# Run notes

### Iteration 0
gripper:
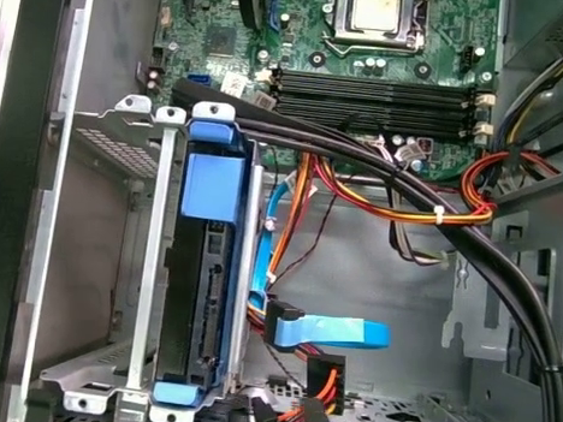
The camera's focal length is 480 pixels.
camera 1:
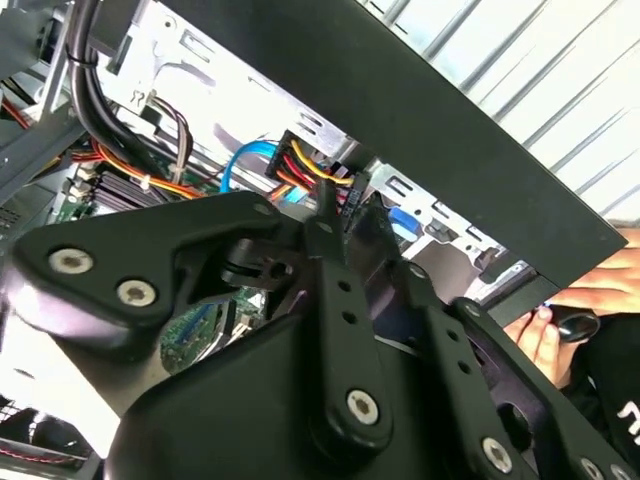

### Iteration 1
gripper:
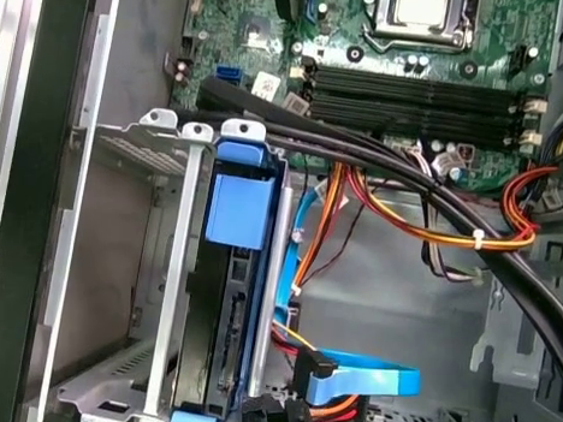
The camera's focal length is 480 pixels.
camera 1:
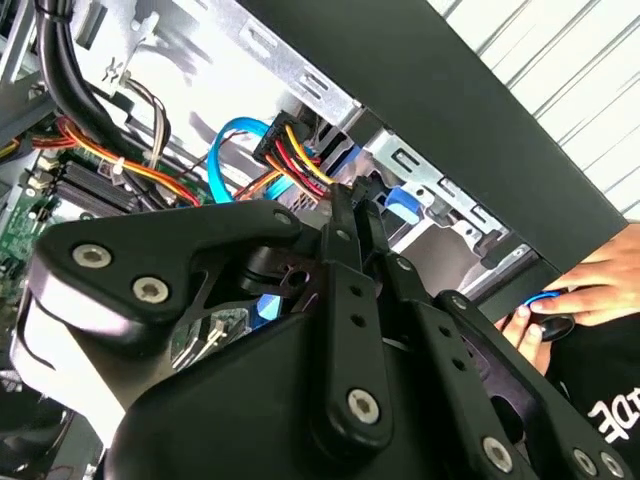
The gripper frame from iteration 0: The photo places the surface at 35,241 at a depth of 18 cm.
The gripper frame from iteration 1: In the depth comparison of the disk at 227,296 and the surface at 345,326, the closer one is the disk at 227,296.
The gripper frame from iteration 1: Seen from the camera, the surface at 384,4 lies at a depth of 33 cm.
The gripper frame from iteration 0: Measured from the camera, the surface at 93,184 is 28 cm away.
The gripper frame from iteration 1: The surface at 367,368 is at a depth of 17 cm.
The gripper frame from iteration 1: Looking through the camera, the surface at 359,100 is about 32 cm away.
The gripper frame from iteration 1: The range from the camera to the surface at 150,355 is 27 cm.
